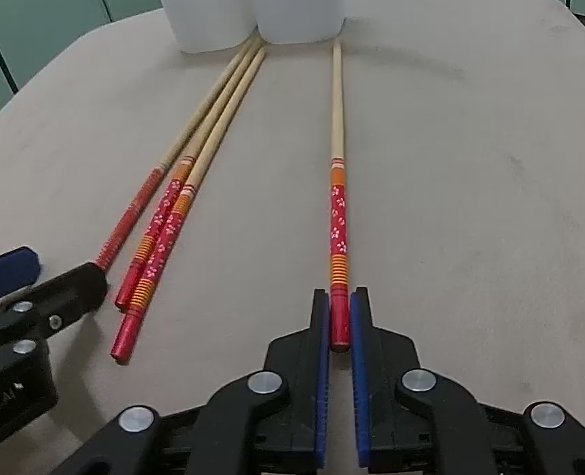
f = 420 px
The single chopstick @ 338,166 is how far from the camera, in centimetres? Answer in JSON.
Answer: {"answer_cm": 17.9}
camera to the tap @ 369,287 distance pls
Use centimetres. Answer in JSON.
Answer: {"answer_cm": null}
